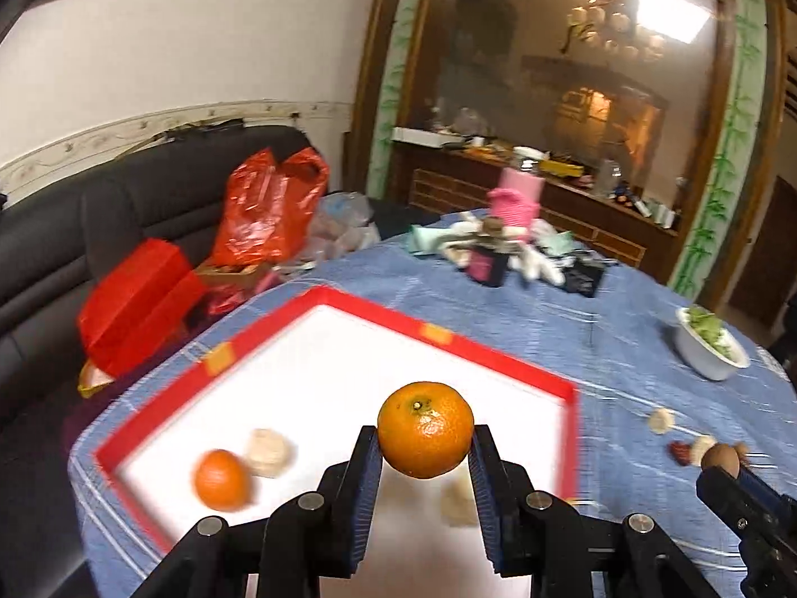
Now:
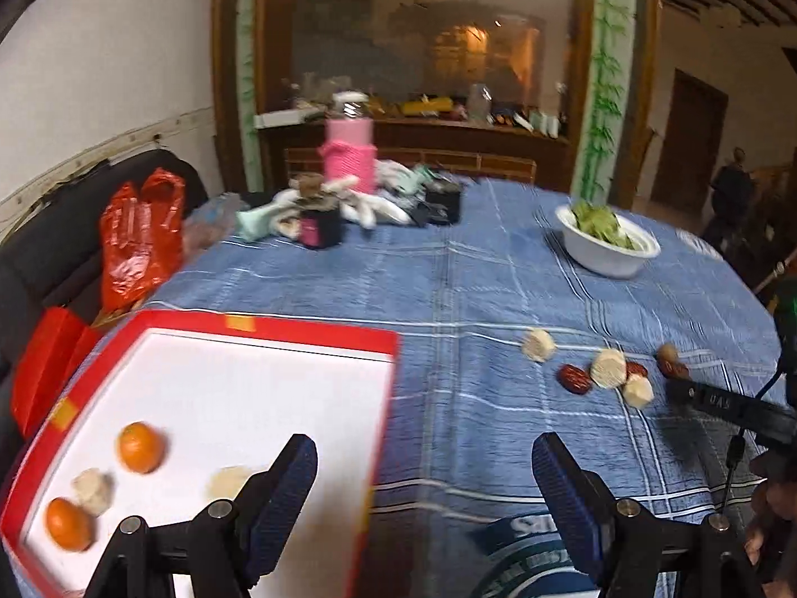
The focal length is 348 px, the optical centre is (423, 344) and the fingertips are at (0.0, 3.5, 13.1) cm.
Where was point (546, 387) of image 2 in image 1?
[661, 454]
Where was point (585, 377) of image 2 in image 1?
[687, 454]
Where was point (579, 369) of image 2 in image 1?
[683, 447]
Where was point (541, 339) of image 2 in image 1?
[665, 417]
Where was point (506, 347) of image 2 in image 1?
[635, 416]
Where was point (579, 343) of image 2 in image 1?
[685, 427]
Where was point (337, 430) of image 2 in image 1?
[524, 451]
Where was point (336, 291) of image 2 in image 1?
[506, 330]
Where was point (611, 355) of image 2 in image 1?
[706, 441]
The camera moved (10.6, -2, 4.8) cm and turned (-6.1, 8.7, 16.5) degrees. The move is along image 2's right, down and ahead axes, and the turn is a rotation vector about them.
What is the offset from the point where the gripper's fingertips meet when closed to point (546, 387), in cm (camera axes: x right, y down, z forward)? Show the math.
In image 1: (661, 454)
Lens distortion: too large to triangulate
Depth by eye ≈ 25.3 cm
Right of the camera ≈ 9.4 cm
Down from the camera ≈ 3.3 cm
From the fingertips = (right, down, depth) - fingertips = (9.4, 3.3, 25.3) - (0.0, 3.5, 13.1) = (9.4, -0.2, 12.2) cm
Between the fingers? no
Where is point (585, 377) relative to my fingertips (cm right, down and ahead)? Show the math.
In image 1: (687, 454)
Lens distortion: too large to triangulate
Depth by eye ≈ 24.6 cm
Right of the camera ≈ 12.4 cm
Down from the camera ≈ 2.5 cm
From the fingertips = (right, down, depth) - fingertips = (12.4, 2.5, 24.6) - (0.0, 3.5, 13.1) = (12.4, -1.0, 11.5) cm
Between the fingers? no
